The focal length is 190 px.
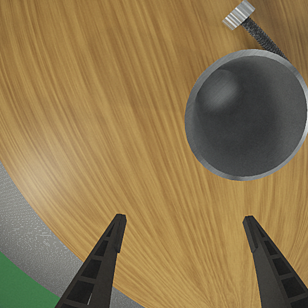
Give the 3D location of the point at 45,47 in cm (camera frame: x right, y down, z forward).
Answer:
(-11.5, -10.8, 14.7)

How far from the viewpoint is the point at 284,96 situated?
87mm

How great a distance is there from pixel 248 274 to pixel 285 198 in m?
0.232

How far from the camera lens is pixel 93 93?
16.7cm

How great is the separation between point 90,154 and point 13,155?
0.136m

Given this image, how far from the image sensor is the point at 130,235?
26.1cm

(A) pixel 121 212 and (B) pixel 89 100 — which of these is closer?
(B) pixel 89 100

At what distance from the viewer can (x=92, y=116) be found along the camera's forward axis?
0.585ft

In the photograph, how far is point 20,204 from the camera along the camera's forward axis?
1617mm

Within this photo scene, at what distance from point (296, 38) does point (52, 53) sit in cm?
23.9

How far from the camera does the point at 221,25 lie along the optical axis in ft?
0.405

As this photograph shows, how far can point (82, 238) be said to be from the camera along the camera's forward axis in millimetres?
286

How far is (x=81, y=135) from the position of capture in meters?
0.190

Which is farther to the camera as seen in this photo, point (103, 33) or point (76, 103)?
point (76, 103)

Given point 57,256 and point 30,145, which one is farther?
point 57,256

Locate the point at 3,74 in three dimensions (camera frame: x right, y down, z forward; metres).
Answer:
(-0.191, -0.097, 0.164)

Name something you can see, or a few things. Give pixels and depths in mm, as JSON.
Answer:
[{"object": "bolt", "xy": [251, 27], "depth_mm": 106}, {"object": "cup", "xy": [248, 114], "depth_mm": 136}]

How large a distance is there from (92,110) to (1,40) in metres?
0.161
